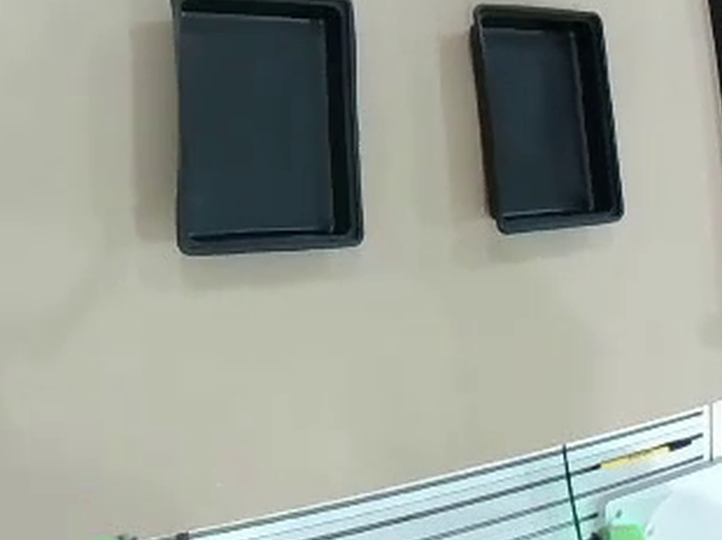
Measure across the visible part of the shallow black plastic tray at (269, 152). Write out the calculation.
True size ~ 12.9 cm
Edge pixels: (181, 119), (356, 114)
Size in pixels = sqrt((356 - 181)**2 + (119 - 114)**2) = 175 px
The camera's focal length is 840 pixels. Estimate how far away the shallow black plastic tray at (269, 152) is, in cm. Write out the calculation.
Distance = focal length * true size / size in pixels = 840 * 12.9 / 175 = 61.9 cm
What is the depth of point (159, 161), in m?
0.579
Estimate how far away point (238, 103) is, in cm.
60.1
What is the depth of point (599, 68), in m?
0.716
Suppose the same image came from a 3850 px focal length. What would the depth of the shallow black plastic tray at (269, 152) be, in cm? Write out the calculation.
Distance = focal length * true size / size in pixels = 3850 * 12.9 / 175 = 283.8 cm
